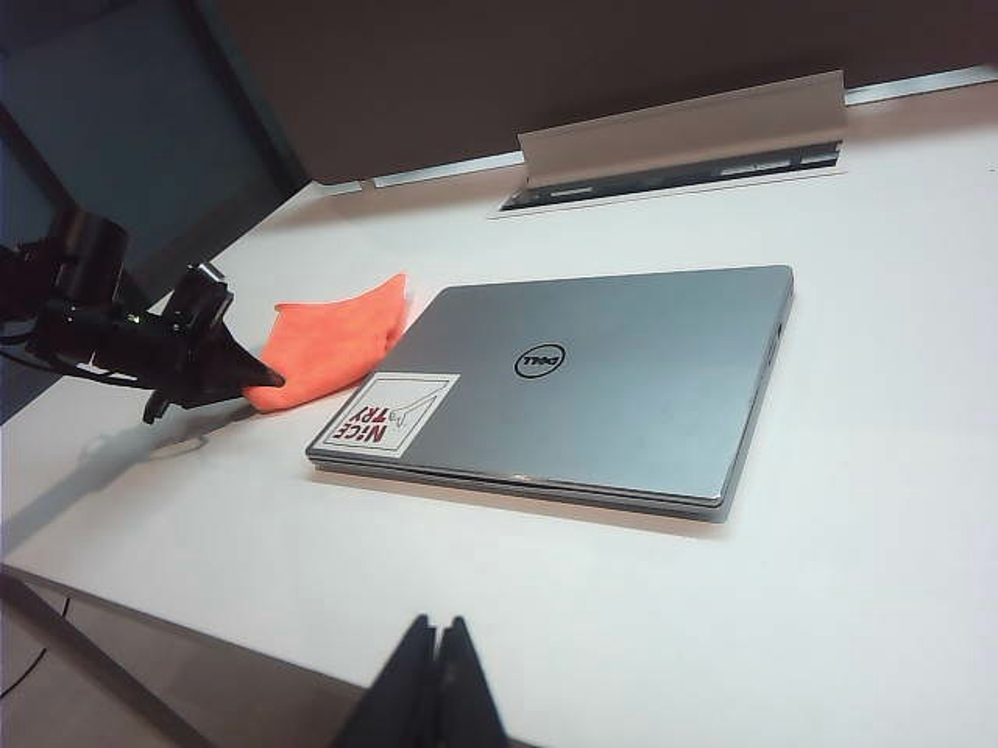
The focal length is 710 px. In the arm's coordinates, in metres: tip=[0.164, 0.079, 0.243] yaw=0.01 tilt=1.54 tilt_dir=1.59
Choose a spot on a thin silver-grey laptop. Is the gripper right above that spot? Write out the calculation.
Thin silver-grey laptop: at (587, 390)
Going straight down, the gripper lands: below the picture
Offset right in the picture ~ -0.009 m
Offset up in the picture ~ 0.344 m
Picture right, in the arm's axes = (cos(yaw), sin(yaw)) = (cos(0.01), sin(0.01)) = (1.000, 0.010)
Picture up, in the arm's axes = (-sin(yaw), cos(yaw)) = (-0.010, 1.000)
Move = offset right * picture right + offset up * picture up = -0.009 * (1.000, 0.010) + 0.344 * (-0.010, 1.000) = (-0.012, 0.344) m
Goal = tip + move = (0.164, 0.079) + (-0.012, 0.344) = (0.152, 0.423) m
Distance to move = sqrt((-0.012)**2 + 0.344**2) = 0.344 m
Lined up (within 0.02 m)? 0.344 >= 0.02, so no
